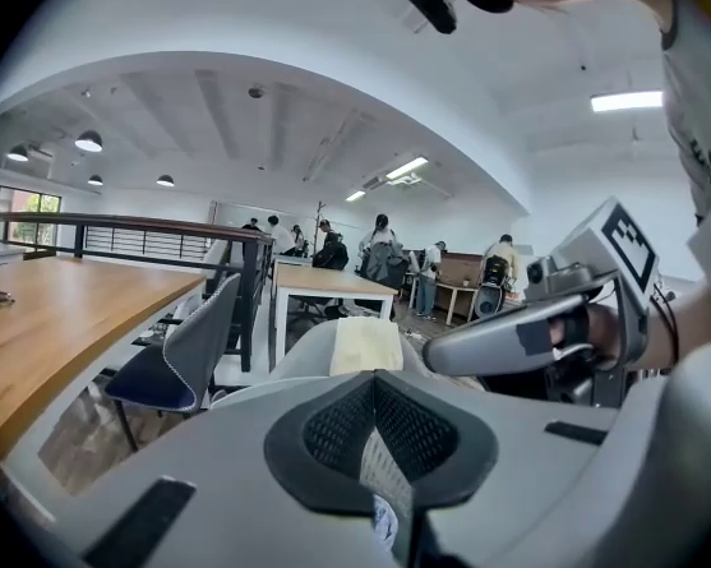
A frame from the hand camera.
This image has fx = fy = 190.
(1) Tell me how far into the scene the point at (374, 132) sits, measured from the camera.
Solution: ~3.015 m.
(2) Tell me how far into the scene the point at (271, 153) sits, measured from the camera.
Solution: ~4.390 m.
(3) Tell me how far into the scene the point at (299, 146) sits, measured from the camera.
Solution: ~3.932 m.
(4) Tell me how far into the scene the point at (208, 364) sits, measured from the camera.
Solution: ~0.512 m.
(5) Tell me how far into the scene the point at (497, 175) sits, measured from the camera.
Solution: ~1.672 m.
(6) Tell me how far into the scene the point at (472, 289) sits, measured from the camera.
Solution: ~3.235 m.
